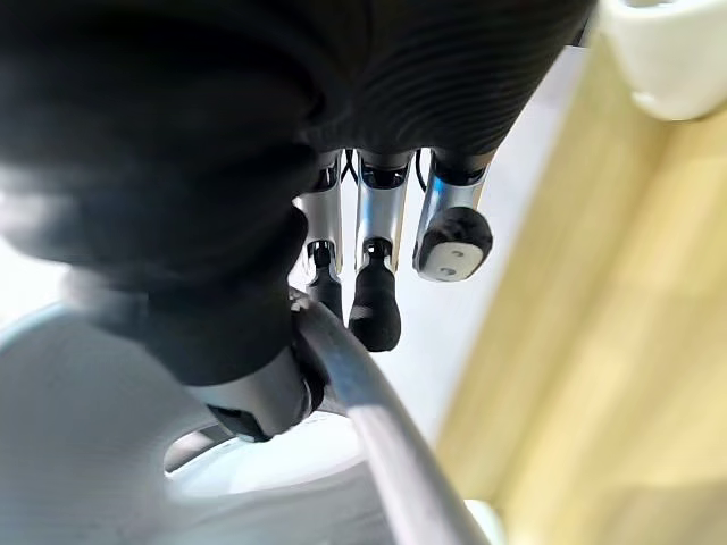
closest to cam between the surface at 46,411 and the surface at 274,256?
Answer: surface at 274,256
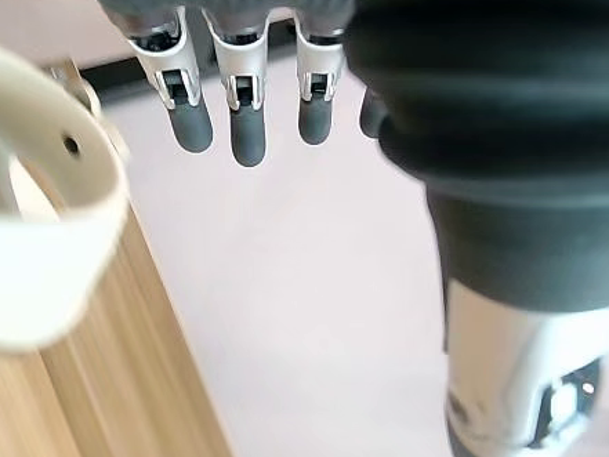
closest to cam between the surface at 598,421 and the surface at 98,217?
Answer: surface at 98,217
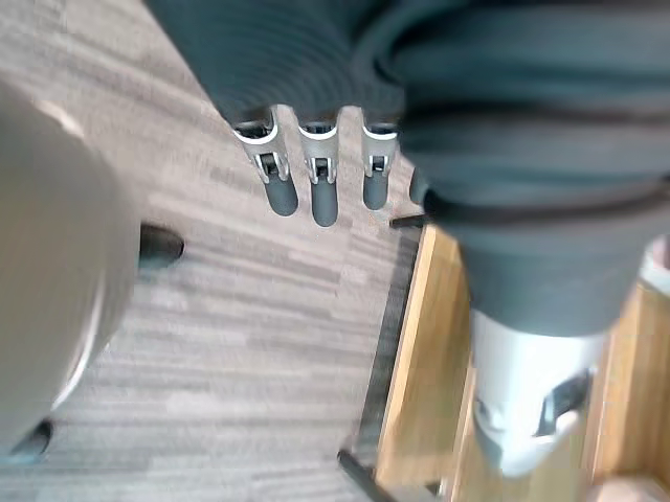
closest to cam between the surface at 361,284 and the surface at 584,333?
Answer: surface at 584,333
